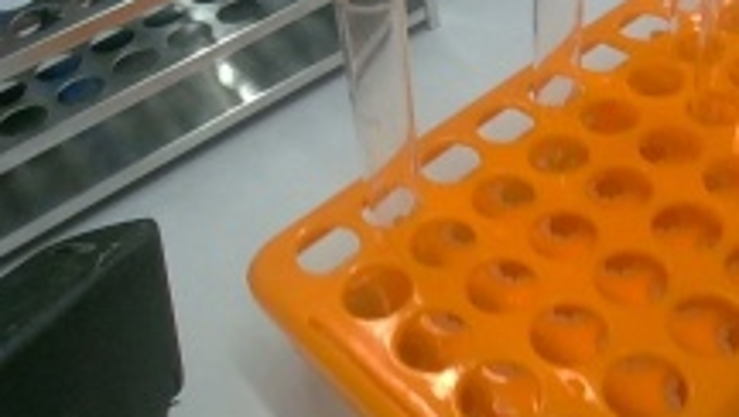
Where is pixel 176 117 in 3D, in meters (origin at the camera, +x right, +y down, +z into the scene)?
(-0.076, -0.036, 0.318)

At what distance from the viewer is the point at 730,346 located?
0.514 feet

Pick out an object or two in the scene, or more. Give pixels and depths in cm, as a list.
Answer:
- orange rack (648,285): 17.5 cm

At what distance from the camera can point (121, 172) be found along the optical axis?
1.017 ft

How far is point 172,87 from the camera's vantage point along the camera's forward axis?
31.6 centimetres

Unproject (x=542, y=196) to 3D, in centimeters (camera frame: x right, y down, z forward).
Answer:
(4.8, -0.3, 20.0)

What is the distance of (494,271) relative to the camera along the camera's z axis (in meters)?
0.19

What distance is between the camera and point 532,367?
0.534 feet

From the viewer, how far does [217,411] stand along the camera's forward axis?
23.4 centimetres

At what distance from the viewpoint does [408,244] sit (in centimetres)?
19.9

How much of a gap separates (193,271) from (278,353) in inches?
2.16

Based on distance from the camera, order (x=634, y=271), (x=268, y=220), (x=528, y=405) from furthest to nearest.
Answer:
(x=268, y=220) > (x=634, y=271) > (x=528, y=405)

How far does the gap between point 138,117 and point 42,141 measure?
0.124 feet

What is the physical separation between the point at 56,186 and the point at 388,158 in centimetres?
16.5

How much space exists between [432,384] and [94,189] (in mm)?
191

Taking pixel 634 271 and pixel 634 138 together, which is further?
pixel 634 138

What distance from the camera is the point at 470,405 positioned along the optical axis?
162mm
